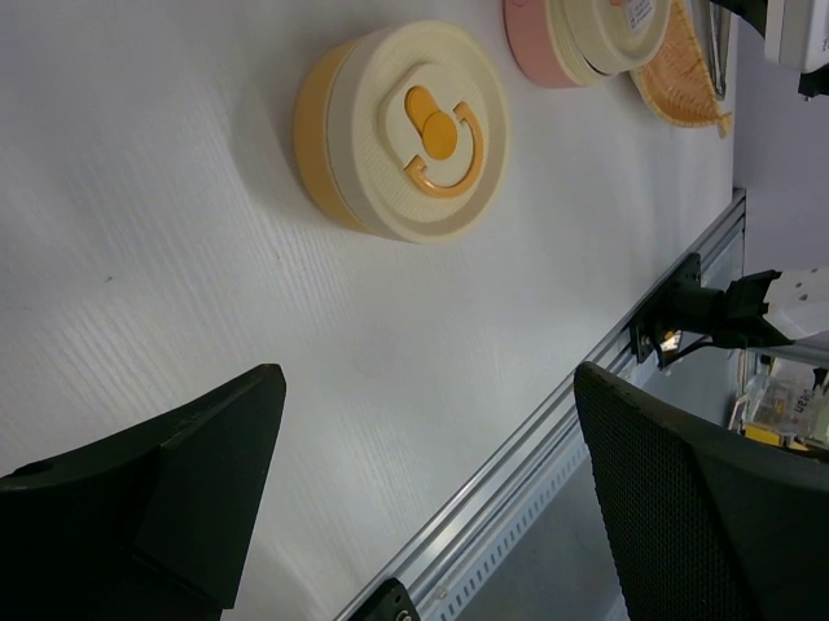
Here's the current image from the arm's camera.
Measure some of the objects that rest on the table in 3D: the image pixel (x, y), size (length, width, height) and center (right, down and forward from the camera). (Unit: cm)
- yellow round lunch box: [402, 133], [10.8, 10.8, 6.7], [-1.0, -9.8, 29.2] cm

